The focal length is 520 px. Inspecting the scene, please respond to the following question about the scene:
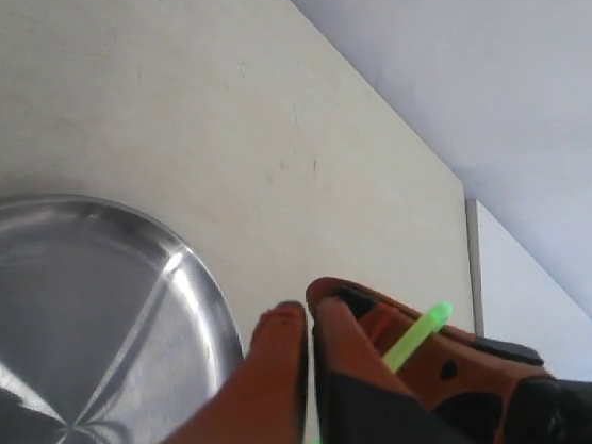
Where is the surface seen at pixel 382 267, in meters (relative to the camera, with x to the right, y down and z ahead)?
(0.111, 0.058, 0.671)

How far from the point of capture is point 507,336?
38.67 inches

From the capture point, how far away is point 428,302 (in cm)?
76.6

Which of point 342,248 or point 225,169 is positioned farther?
point 342,248

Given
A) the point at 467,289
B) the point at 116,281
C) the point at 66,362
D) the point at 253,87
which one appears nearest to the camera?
the point at 66,362

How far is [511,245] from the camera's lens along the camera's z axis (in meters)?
1.158

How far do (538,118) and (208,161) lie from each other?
0.607m

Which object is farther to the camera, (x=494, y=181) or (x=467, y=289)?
(x=494, y=181)

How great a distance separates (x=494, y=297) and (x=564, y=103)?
1.217 feet

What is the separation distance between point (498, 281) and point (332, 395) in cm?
101.4

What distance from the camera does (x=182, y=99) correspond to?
0.434 metres

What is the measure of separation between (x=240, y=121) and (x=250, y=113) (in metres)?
0.022

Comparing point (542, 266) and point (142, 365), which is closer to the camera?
point (142, 365)

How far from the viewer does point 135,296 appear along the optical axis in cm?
35.8

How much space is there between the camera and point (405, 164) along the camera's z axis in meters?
0.811

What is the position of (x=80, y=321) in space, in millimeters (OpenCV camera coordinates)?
(-131, 60, 326)

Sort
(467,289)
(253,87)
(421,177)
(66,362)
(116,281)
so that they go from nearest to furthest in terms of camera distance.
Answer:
(66,362) < (116,281) < (253,87) < (421,177) < (467,289)

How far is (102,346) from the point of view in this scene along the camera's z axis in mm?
336

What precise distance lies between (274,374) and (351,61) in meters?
0.719

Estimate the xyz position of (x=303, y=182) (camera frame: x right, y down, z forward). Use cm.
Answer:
(0.9, -4.2, 56.1)

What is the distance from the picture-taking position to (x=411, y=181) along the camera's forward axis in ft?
2.677

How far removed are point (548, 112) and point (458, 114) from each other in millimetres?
135

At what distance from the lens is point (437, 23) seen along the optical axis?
676 millimetres
